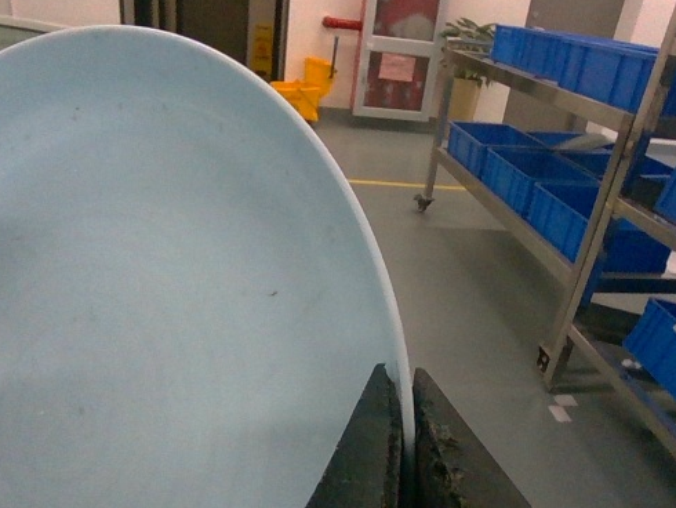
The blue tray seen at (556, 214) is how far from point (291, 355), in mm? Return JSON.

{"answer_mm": 1978}

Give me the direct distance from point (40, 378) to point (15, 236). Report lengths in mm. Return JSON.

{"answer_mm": 39}

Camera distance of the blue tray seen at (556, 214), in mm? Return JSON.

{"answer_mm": 1929}

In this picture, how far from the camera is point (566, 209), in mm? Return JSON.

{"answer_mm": 1872}

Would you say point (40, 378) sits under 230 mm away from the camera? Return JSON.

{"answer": true}

